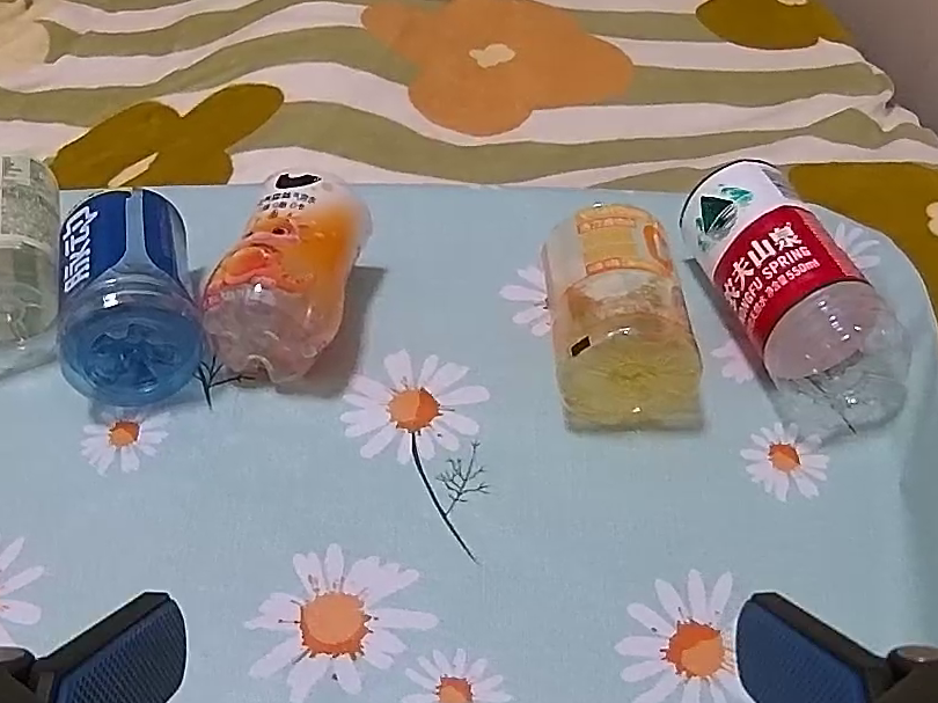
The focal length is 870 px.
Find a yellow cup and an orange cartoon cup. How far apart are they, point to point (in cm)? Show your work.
Yellow cup: at (620, 316), depth ≈ 32.9 cm
Orange cartoon cup: at (284, 282), depth ≈ 34.2 cm
Offset across the image ≈ 13.3 cm
Depth offset = 34.2 − 32.9 = 1.3 cm
Total distance = √(offset across the image² + depth offset²) = √(13.3² + 1.3²) = 13.4 cm
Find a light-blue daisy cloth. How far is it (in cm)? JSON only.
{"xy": [234, 496], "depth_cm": 34.4}
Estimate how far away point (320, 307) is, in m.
0.353
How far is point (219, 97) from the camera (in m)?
0.813
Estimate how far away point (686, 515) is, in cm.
33.9
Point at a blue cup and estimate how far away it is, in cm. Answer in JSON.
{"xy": [127, 294], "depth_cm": 33.2}
